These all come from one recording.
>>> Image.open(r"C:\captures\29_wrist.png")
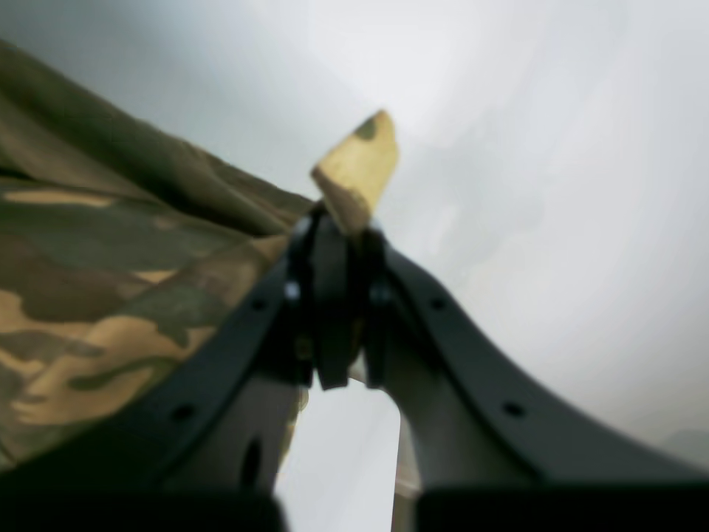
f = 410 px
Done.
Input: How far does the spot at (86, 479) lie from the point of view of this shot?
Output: 4.6 centimetres
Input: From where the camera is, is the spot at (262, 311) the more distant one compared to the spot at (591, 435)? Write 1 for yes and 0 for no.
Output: 1
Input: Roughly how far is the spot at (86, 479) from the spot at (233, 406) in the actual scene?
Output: 2.1 centimetres
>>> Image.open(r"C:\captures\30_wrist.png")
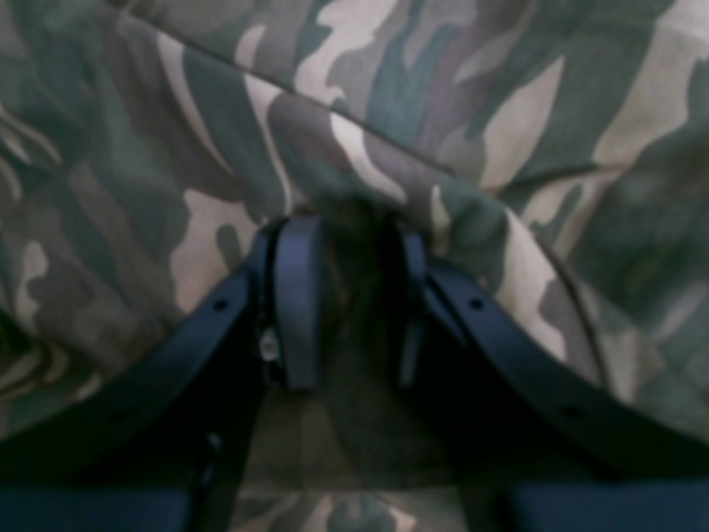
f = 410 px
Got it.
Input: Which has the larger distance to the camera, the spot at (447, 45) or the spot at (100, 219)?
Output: the spot at (100, 219)
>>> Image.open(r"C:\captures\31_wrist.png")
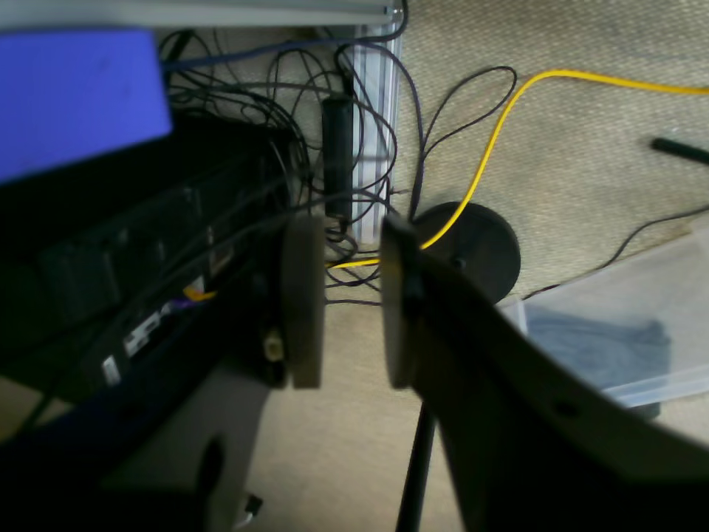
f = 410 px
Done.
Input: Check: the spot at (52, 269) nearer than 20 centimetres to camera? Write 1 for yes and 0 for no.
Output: 0
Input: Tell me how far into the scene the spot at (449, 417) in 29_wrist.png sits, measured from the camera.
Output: 6.8 centimetres
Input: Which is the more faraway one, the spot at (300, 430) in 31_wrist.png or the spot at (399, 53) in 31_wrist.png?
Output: the spot at (300, 430) in 31_wrist.png
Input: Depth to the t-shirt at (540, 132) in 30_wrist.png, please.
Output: 10.2 centimetres
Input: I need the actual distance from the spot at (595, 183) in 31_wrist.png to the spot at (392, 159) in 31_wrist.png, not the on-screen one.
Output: 30.0 centimetres
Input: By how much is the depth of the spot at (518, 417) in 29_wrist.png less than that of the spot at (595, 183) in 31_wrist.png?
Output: 53.3 centimetres
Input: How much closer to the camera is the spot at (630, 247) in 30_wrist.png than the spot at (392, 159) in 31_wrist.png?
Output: 54.3 centimetres
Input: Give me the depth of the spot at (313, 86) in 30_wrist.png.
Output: 10.4 centimetres
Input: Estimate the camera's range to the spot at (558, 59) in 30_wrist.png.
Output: 9.9 centimetres
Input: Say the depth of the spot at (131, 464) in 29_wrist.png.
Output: 4.9 centimetres
